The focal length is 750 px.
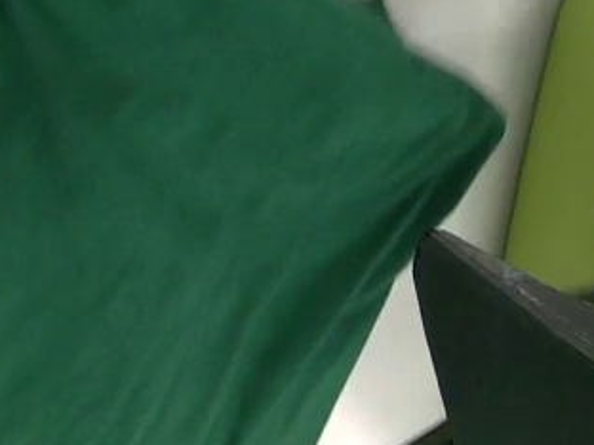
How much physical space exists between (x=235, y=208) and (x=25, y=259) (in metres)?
0.086

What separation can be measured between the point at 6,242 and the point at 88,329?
5.0 centimetres

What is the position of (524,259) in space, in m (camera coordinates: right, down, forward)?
(0.138, 0.023, 0.484)

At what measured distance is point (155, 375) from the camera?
292 millimetres

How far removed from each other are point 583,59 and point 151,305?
0.277 metres

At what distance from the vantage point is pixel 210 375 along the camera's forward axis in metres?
0.316

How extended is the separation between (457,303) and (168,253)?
162mm

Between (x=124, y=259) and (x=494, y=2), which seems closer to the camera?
(x=124, y=259)

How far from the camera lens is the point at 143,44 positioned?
227 millimetres

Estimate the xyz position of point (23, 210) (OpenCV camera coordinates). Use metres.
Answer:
(-0.087, -0.003, 0.227)

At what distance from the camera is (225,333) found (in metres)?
0.314

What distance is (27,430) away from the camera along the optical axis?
0.853ft

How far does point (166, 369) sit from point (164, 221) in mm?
66

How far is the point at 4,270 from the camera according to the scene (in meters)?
0.231

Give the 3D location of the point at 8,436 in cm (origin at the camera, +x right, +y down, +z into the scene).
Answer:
(-10.2, 7.6, 25.6)

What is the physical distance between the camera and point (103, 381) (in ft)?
0.900

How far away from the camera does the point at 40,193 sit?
0.749ft

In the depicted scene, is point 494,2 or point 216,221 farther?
point 494,2

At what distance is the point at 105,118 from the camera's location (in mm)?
230

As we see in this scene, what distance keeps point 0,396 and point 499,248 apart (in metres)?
0.342
